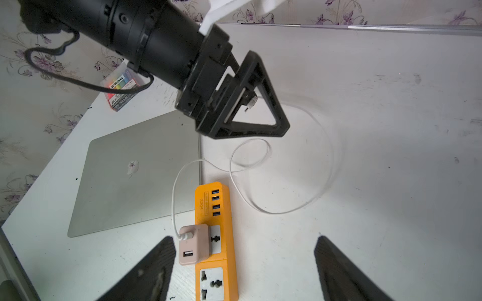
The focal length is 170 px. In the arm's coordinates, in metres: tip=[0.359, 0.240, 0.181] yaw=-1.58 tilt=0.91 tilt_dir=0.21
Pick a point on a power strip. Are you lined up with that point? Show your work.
Power strip: pixel (224, 208)
Going straight down, the gripper lands at: (274, 236)
Error right in the picture ≈ -0.072 m
Error up in the picture ≈ 0.037 m
Picture right, in the arm's axes = (cos(yaw), sin(yaw)) = (cos(-1.58), sin(-1.58)) = (-0.009, -1.000)
Picture up, in the arm's axes = (-sin(yaw), cos(yaw)) = (1.000, -0.009)
Move = error right × picture right + error up × picture up = -0.072 × (-0.009, -1.000) + 0.037 × (1.000, -0.009) = (0.038, 0.072) m
Target = tip + move = (0.359, 0.240) + (0.038, 0.072) = (0.397, 0.312) m
Length of the move = √(0.038² + 0.072²) = 0.081 m
Lined up (within 0.02 m)? 0.081 ≥ 0.02, so no
